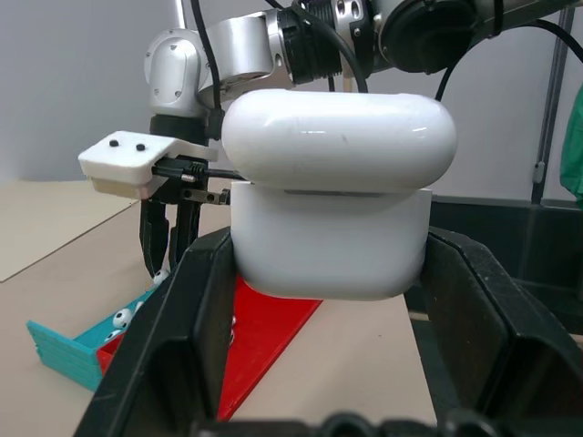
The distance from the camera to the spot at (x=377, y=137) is 2.8 inches.
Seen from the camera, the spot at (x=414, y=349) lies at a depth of 8.8 inches.
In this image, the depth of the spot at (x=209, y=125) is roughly 11.3 inches.
